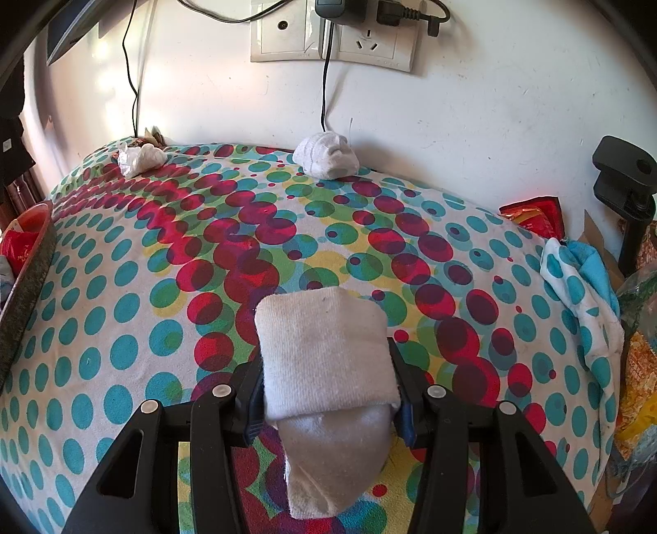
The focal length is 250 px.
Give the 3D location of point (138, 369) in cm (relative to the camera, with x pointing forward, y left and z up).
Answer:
(11.0, 11.0, -5.2)

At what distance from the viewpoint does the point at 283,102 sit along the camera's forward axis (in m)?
0.228

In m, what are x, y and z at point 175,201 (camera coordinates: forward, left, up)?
(0.206, 0.149, 0.076)

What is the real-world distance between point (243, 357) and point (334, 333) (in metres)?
0.065

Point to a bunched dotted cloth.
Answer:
(579, 288)

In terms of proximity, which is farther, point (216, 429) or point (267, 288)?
point (267, 288)

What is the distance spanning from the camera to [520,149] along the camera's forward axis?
0.557 ft

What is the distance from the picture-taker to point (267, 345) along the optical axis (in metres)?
0.085

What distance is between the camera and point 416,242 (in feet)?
0.609

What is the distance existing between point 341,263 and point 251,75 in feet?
0.803

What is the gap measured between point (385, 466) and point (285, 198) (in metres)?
0.209

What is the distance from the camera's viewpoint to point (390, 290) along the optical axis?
0.156m

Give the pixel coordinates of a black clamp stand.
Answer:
[624, 185]

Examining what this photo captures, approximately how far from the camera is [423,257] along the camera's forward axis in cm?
17.6

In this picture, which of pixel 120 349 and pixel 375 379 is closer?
pixel 375 379

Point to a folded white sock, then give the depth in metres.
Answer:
(325, 357), 0.079 metres

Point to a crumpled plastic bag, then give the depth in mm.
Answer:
(140, 158), 231 mm

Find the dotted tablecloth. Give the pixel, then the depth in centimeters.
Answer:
[123, 288], 14.3 centimeters

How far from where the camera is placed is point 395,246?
0.182 m

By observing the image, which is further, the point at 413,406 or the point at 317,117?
the point at 317,117

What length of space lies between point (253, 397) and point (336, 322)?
3.9 centimetres

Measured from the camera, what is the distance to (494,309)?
150 mm
